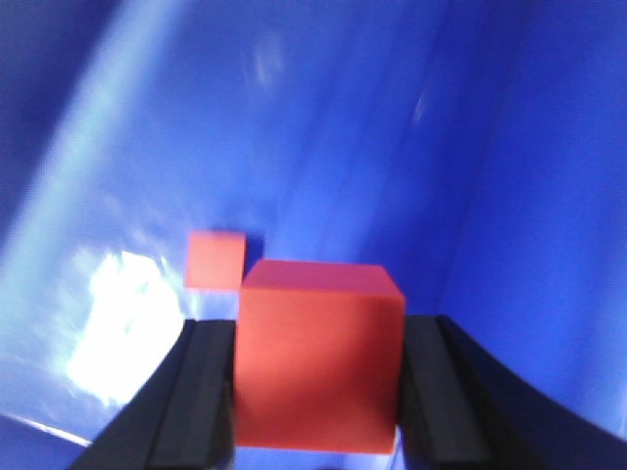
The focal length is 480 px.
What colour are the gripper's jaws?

Black

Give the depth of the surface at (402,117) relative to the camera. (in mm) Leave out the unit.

356

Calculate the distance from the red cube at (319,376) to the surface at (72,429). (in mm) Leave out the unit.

273

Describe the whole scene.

A red block sits between the dark jaws of a gripper at the bottom of the view. Another red block lies on a shiny blue surface just behind it. A bright glare reflects off the surface on the left.

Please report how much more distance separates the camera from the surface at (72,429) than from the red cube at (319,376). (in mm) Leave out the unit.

204

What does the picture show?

A gripper's dark jaws are on either side of a red block, with another red block nearby on a glossy blue surface.

